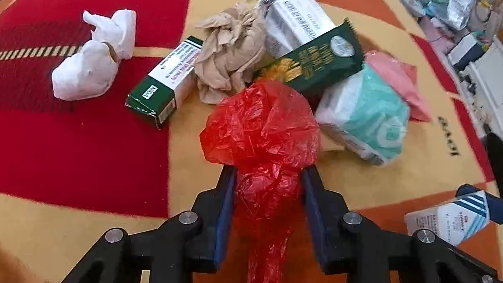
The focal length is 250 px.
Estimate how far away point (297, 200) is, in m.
0.110
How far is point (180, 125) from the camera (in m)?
0.166
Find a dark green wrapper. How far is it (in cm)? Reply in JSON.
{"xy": [313, 62], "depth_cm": 16.6}
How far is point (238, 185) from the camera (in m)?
0.109
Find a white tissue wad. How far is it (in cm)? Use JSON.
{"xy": [91, 62], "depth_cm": 13.1}
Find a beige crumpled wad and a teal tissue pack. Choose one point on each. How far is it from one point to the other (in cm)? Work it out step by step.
Beige crumpled wad: pixel (228, 50), depth ≈ 16.2 cm
Teal tissue pack: pixel (365, 119), depth ≈ 15.4 cm
Gap in the image plane ≈ 10.1 cm
Depth gap = 16.2 − 15.4 = 0.8 cm
Straight-line distance = √(gap in the image plane² + depth gap²) = √(10.1² + 0.8²) = 10.1 cm
